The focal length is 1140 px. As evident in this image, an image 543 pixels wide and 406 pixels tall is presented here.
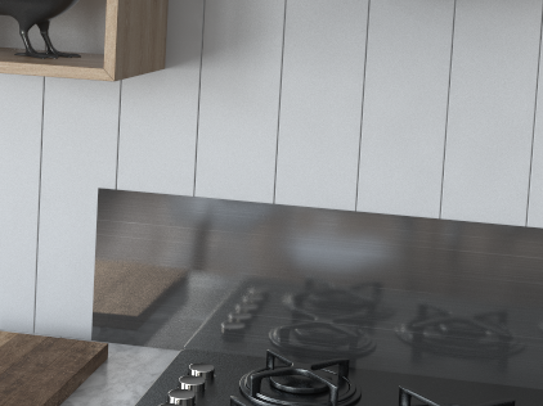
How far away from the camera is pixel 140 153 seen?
7.06 feet

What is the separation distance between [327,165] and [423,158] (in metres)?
0.18

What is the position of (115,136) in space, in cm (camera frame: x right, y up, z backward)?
(-30, 13, -216)

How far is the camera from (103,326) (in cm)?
223

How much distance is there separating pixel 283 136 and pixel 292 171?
7 centimetres

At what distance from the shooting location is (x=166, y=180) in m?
2.15

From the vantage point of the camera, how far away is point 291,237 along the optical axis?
6.97 feet

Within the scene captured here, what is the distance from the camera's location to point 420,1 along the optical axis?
2004 mm

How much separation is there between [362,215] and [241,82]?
1.08 ft

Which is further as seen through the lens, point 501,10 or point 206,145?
point 206,145

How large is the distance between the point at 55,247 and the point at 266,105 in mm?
501

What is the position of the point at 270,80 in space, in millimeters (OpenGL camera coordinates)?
(-1, 226, -2080)

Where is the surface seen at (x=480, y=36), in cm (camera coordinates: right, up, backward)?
(37, 29, -200)

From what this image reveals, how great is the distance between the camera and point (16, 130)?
219cm

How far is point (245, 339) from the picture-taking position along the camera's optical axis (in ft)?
7.14

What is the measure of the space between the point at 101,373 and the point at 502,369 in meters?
0.72

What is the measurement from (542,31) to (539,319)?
52 cm

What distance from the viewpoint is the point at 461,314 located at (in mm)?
2093

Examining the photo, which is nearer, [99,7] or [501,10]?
[501,10]

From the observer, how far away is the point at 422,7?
78.9 inches
